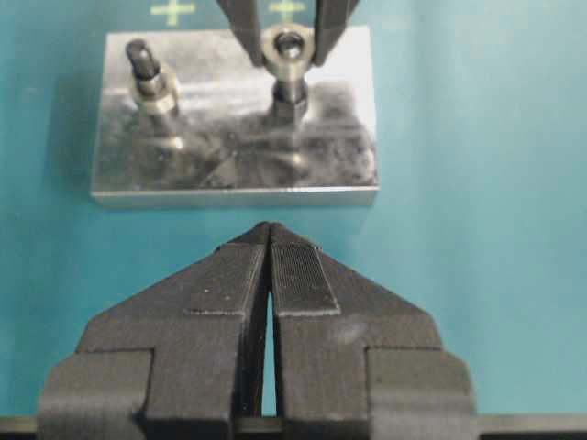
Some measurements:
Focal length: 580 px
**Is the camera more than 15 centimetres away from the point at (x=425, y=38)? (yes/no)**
yes

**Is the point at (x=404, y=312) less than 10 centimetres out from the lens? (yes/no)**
yes

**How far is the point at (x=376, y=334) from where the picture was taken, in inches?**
3.2 inches

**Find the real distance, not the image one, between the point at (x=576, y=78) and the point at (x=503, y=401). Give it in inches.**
7.4 inches

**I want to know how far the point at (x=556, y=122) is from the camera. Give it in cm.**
32.3 centimetres

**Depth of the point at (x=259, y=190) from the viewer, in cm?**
29.3 centimetres

